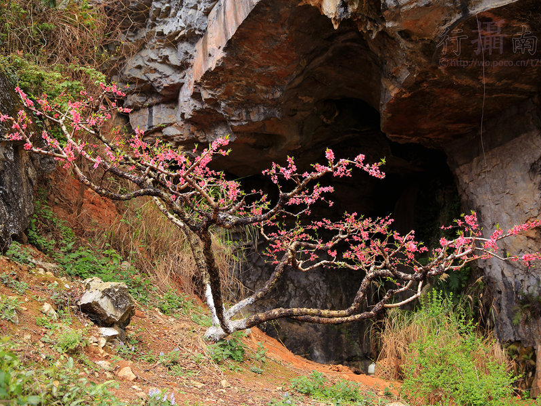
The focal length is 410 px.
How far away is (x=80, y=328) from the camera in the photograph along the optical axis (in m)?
3.05

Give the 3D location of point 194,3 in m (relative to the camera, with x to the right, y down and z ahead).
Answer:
(-1.01, -2.64, 5.49)

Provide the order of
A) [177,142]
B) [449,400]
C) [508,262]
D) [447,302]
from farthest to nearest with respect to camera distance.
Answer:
[177,142] → [447,302] → [508,262] → [449,400]

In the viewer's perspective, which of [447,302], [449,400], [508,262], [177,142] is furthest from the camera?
[177,142]

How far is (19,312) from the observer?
2.82 metres

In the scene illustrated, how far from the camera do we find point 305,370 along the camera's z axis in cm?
433

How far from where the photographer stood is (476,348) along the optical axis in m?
3.90

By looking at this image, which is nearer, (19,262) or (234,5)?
(19,262)

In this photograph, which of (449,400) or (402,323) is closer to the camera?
(449,400)

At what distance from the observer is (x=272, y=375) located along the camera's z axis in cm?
379

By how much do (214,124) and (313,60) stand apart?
181cm

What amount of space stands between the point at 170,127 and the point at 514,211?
14.9ft

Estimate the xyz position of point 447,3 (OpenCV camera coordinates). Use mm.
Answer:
(1345, -1520, 3116)

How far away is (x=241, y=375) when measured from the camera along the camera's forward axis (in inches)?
138

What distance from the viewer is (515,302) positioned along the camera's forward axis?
4.20 meters

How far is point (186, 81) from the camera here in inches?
225

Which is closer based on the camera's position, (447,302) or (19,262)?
(19,262)

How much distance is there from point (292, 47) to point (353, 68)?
0.81m

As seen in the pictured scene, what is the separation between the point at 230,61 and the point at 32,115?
212cm

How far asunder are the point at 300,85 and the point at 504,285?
10.6 feet

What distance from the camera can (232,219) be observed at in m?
3.51

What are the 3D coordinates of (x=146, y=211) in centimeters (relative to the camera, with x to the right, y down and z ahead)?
(-155, 11, 518)

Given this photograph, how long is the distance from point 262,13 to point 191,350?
325 centimetres
